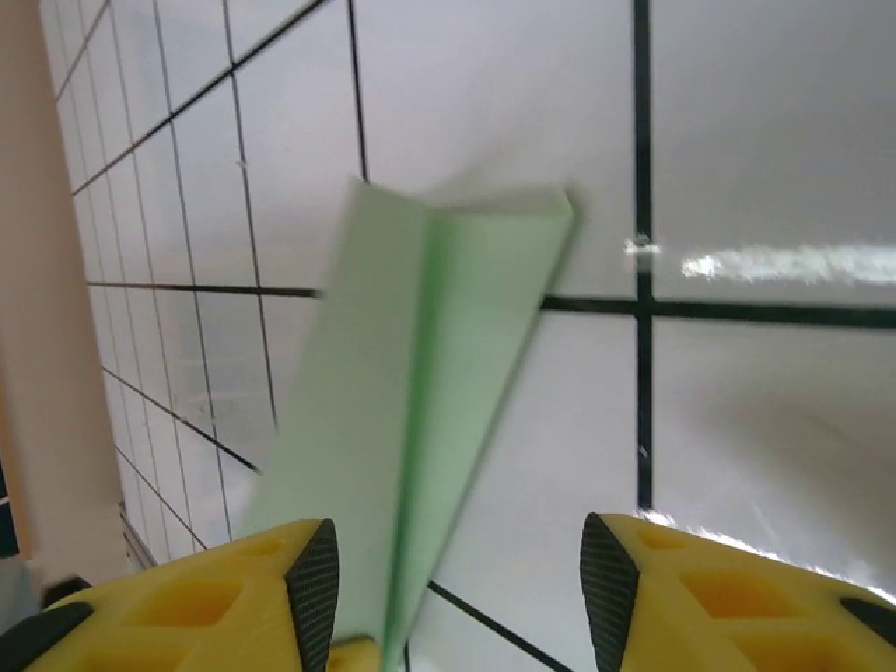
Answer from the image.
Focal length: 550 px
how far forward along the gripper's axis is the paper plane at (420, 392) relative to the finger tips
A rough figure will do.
84 millimetres
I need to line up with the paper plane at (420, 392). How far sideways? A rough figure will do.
11 millimetres left
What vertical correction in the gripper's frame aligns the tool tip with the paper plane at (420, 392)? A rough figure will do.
22 millimetres down
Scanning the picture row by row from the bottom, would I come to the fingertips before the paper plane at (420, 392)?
yes
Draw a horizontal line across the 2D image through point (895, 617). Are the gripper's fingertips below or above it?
above
